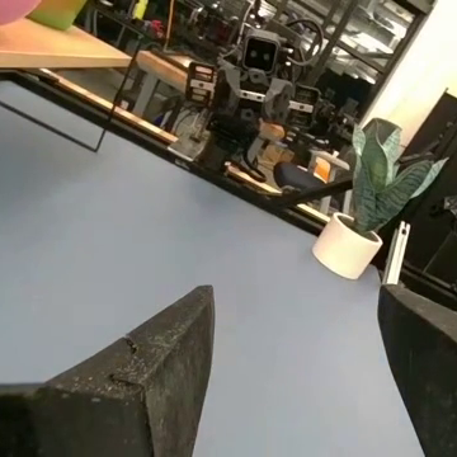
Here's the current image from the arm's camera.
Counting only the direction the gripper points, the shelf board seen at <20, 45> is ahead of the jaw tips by 10.1 in.
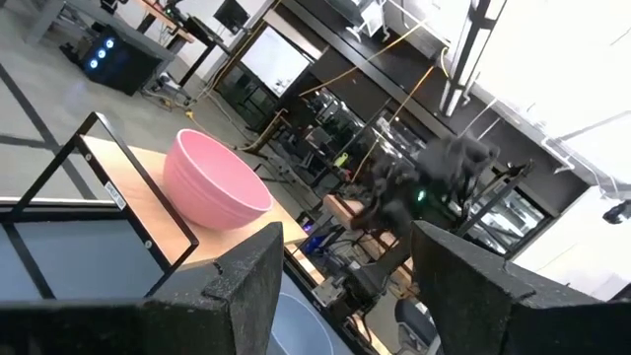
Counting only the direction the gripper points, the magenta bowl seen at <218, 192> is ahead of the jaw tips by 8.7 in.
